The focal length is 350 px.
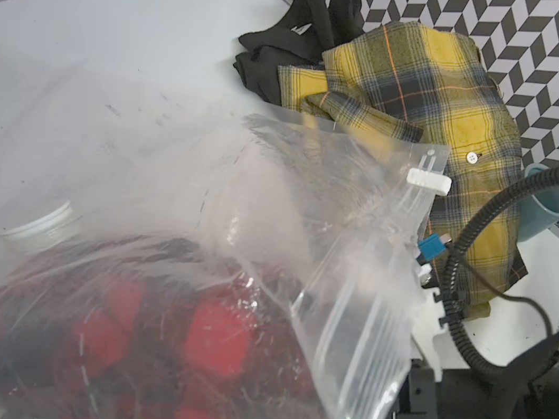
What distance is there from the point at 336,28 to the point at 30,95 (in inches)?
13.09

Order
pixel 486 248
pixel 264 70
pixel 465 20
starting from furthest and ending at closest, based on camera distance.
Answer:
1. pixel 465 20
2. pixel 264 70
3. pixel 486 248

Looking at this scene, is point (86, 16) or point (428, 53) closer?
point (428, 53)

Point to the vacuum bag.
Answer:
(365,339)

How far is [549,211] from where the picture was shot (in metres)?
0.377

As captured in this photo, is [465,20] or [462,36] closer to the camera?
[462,36]

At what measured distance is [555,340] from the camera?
12.9cm

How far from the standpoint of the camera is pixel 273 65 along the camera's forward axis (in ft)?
1.338

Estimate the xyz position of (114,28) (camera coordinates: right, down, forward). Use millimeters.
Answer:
(-186, -194, 444)

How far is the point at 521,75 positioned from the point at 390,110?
0.242 m

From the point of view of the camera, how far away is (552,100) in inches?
17.81

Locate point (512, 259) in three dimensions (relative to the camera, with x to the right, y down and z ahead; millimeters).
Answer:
(270, 54, 378)

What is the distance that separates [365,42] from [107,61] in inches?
11.09

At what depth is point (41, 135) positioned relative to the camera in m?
0.358

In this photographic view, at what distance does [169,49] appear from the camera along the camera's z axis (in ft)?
1.470

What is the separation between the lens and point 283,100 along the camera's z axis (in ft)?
1.303

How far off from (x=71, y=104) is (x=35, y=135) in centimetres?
4.6

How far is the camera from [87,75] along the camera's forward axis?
0.405 meters
